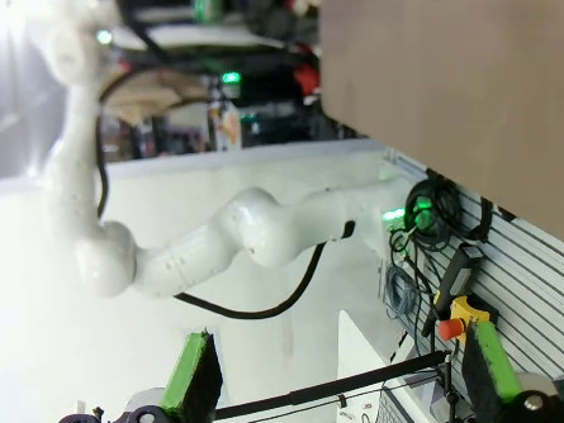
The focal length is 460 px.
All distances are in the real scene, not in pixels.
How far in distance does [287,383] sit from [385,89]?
1485mm

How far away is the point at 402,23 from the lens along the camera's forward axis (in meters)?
0.650

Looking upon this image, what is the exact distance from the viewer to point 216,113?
1.611m

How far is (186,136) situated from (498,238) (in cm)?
119.9

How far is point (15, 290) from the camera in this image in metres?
1.552

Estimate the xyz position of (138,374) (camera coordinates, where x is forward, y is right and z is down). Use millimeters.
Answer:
(1746, -592, 659)

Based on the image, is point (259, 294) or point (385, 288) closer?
point (385, 288)

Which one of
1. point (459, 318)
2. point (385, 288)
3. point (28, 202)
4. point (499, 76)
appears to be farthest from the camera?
point (28, 202)

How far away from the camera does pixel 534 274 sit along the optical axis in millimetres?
618

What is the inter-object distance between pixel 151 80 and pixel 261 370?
120.6cm

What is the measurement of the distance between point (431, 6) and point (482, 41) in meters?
0.116

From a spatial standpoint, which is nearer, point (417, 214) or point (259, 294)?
point (417, 214)

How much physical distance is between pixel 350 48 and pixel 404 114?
211 mm

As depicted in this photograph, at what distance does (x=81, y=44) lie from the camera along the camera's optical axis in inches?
28.24

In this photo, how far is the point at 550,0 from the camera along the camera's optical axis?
0.377m

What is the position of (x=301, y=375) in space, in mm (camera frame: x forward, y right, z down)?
(1877, 71, 697)

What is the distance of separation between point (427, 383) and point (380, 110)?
527 millimetres

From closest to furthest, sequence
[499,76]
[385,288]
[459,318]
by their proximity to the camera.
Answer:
[499,76]
[459,318]
[385,288]

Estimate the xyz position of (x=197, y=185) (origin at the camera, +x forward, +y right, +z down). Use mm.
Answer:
(1527, -285, -85)

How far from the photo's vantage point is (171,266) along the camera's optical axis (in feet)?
2.714

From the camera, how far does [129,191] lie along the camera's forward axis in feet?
4.914

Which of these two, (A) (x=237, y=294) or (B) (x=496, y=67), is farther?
(A) (x=237, y=294)

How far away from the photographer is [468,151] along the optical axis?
0.560m
